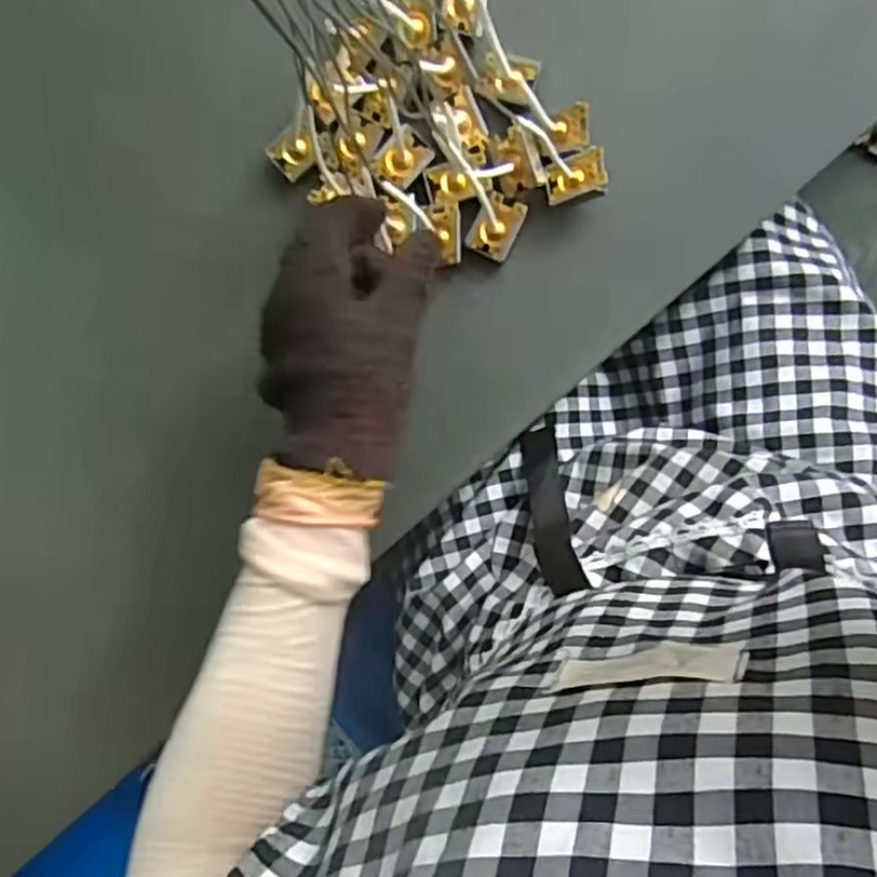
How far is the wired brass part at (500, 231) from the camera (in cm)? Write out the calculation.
Endpoints: (514, 199), (486, 259)
Actual span ≈ 4.0 cm
Apparent span = √((514 - 486)² + (259 - 199)²) = 66 px
Focal length ≈ 770 px
Depth = focal length × actual span / apparent span = 770 × 4.0 / 66 = 46.7 cm
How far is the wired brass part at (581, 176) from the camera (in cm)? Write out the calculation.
Endpoints: (546, 191), (608, 172)
Actual span ≈ 3.7 cm
Apparent span = √((608 - 546)² + (191 - 172)²) = 65 px
Depth = focal length × actual span / apparent span = 770 × 3.7 / 65 = 43.8 cm
